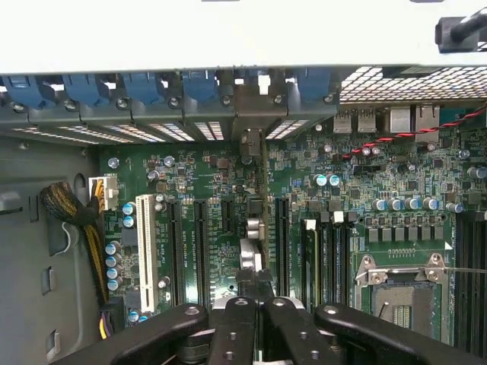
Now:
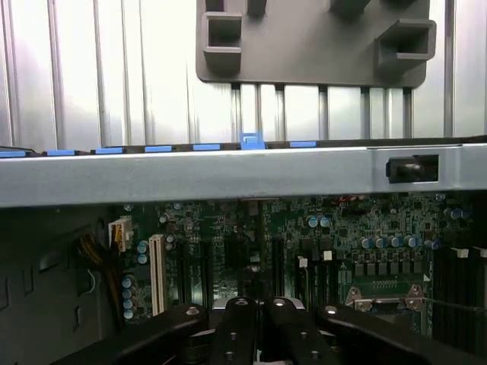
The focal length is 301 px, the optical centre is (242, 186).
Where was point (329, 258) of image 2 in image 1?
[341, 219]
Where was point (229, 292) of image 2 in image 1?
[227, 260]
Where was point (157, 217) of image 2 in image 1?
[145, 175]
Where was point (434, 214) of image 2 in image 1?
[456, 174]
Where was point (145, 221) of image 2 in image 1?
[133, 181]
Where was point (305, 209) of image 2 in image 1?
[312, 167]
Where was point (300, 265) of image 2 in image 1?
[308, 228]
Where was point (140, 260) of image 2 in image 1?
[126, 223]
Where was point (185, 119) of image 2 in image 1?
hidden
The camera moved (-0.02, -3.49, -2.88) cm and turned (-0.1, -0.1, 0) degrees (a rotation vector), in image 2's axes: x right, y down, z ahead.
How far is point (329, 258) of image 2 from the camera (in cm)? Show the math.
Match in image 1: (341, 219)
Lens distortion: small
Without the rotation = (341, 219) rotated by (0.1, 0.1, 0) degrees = (342, 218)
Parallax in y = 218 − 258 = -40 px
Pixels from centre = 218 − 186 = 32 px
Depth = (focal length × move down − pixels from centre × move ahead) ÷ parallax = (301 × (-3.49) − 32 × (-2.88)) ÷ (-40) = (-1050.49 − (-92.16)) ÷ (-40) = -958.33 ÷ (-40) = 24.0 cm
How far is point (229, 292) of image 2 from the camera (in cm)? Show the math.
Match in image 1: (227, 260)
Lens distortion: small
Without the rotation = (227, 260) rotated by (0.1, 0.1, 0) degrees = (228, 259)
Parallax in y = 259 − 292 = -33 px
Pixels from centre = 259 − 186 = 73 px
Depth = (focal length × move down − pixels from centre × move ahead) ÷ parallax = (301 × (-3.49) − 73 × (-2.88)) ÷ (-33) = (-1050.49 − (-210.24)) ÷ (-33) = -840.25 ÷ (-33) = 25.5 cm
